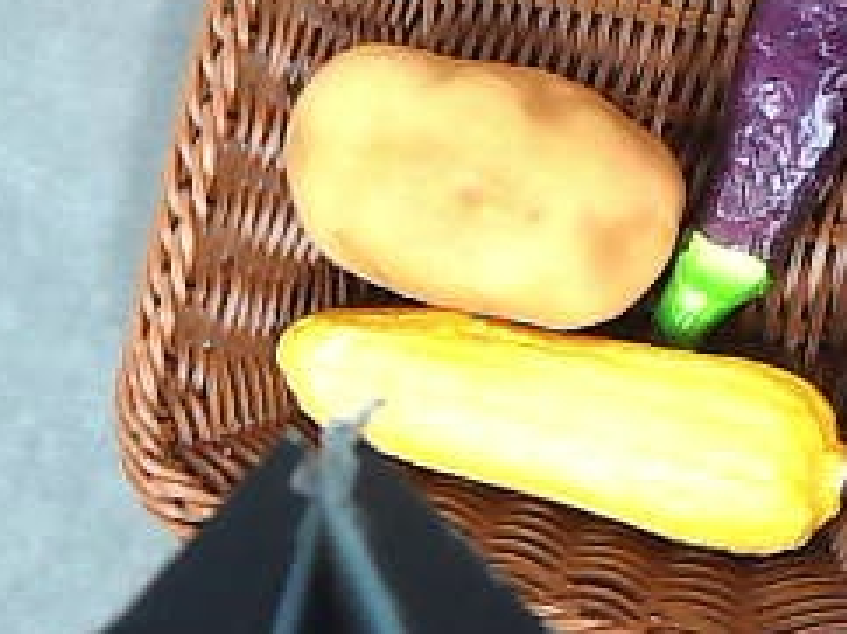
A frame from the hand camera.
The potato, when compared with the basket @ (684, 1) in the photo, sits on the left.
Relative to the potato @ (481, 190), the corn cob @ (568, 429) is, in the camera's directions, 2 centimetres right, 5 centimetres down and 1 centimetre forward.
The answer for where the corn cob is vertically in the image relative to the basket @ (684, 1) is down.
